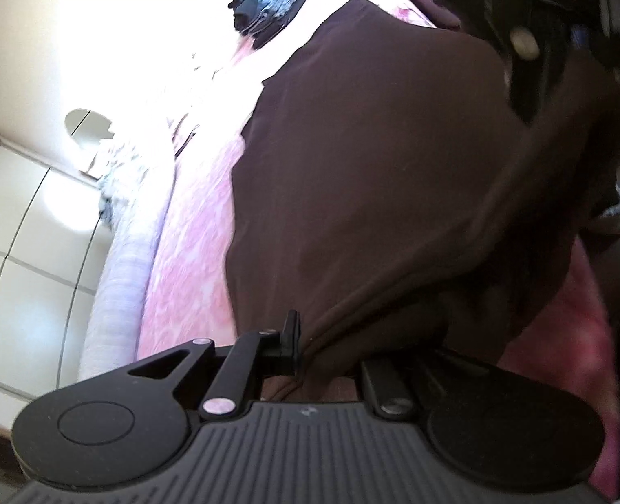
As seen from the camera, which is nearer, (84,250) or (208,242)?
(208,242)

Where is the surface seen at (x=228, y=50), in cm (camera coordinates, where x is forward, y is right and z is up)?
(115.0, -38.1, 94.0)

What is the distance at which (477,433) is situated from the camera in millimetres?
48

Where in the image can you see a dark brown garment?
(376,180)

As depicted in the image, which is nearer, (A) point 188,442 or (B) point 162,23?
(A) point 188,442

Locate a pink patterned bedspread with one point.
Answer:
(192, 262)

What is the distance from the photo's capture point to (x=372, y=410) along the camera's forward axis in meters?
0.062

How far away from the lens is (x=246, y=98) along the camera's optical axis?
2.134 ft

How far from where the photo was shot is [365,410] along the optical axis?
0.061 m

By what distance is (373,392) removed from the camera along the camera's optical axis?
2.62 inches

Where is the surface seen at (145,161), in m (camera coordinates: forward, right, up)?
(0.939, -0.591, 0.325)

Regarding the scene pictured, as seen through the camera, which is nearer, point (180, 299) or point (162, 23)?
point (180, 299)

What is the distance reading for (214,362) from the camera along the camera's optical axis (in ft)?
0.285

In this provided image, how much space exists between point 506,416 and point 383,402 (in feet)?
0.099

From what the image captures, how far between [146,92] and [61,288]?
155.5 cm

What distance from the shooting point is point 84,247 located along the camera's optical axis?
183.8cm

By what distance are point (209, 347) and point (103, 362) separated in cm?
72.2

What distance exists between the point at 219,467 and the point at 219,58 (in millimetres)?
1547

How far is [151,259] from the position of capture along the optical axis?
78.1 cm
